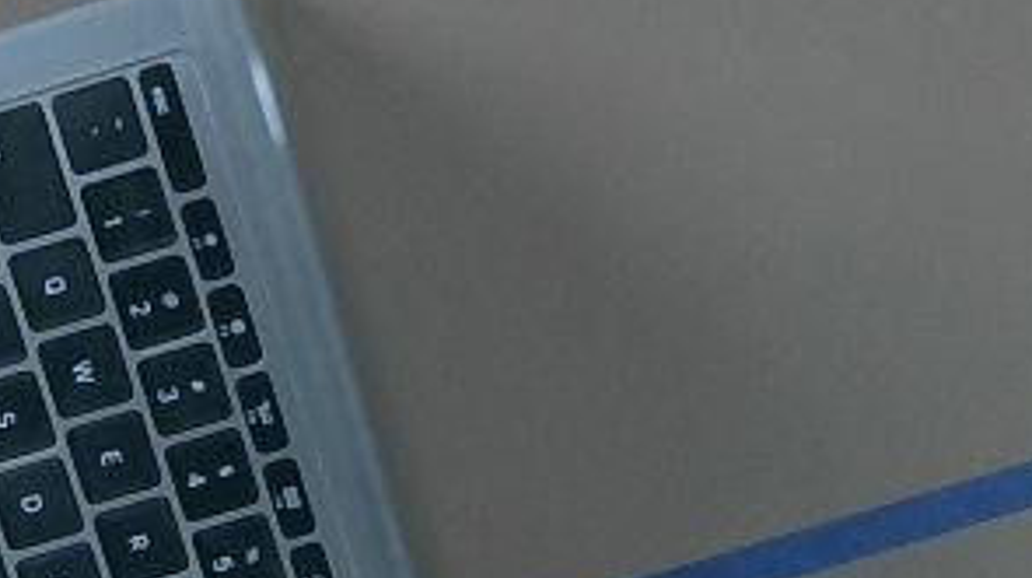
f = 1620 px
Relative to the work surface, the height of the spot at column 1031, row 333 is 0.0 in.
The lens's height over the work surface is 13.3 in.
